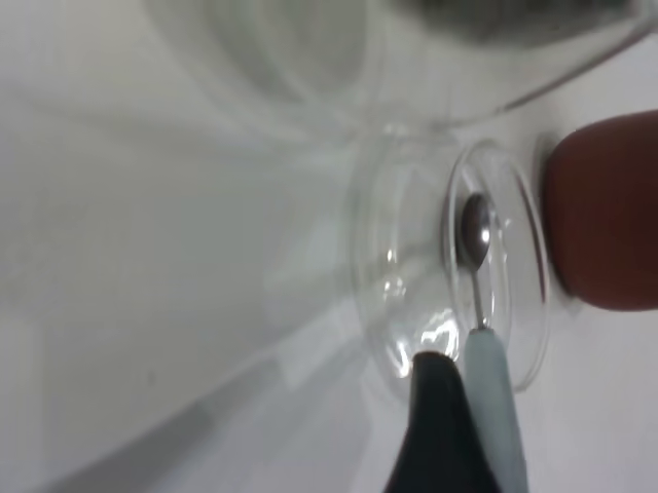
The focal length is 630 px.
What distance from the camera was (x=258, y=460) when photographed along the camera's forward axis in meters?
0.133

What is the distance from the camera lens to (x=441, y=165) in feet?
0.711

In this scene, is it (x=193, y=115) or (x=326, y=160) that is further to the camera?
(x=326, y=160)

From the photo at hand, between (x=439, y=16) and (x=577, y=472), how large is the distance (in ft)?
0.696

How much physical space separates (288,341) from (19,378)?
0.061 m

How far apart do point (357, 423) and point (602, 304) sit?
186 millimetres

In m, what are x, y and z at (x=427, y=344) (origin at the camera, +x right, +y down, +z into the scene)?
(0.028, 0.028, 0.195)

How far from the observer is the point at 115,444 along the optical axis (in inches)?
4.20

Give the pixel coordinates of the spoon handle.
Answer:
[492, 385]

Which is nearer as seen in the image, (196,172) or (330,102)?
(196,172)

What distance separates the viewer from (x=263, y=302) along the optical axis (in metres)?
0.139

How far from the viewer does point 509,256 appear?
0.832ft

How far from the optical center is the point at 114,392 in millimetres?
107

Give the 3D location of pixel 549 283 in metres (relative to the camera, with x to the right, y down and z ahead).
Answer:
(0.099, 0.014, 0.293)

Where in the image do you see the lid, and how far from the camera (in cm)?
(401,258), 18.9 cm

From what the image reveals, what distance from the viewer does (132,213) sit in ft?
0.374

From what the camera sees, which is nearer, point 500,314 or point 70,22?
point 70,22

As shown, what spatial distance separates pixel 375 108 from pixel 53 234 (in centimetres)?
11.0

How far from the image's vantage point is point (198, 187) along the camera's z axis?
5.03 inches
